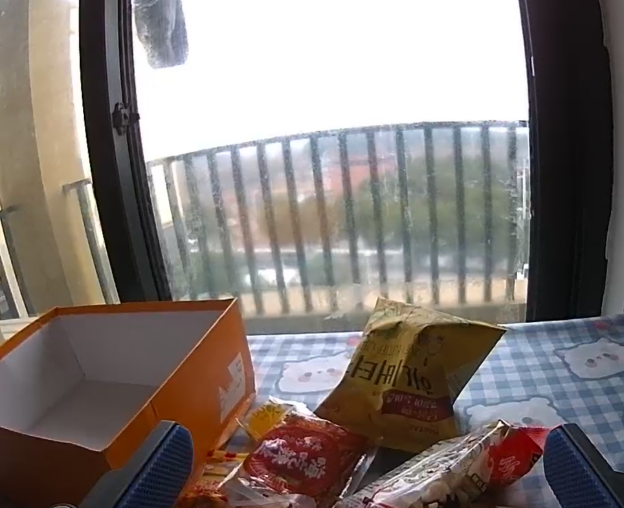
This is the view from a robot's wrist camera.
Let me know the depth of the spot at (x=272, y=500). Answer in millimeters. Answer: 268 mm.
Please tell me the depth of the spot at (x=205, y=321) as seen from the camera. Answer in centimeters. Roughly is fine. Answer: 46 cm.
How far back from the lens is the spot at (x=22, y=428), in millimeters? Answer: 407 mm.
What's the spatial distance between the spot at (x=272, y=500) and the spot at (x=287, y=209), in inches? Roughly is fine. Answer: 22 in.
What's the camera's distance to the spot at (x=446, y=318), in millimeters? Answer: 365 mm.
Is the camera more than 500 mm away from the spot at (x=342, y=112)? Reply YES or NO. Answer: YES.
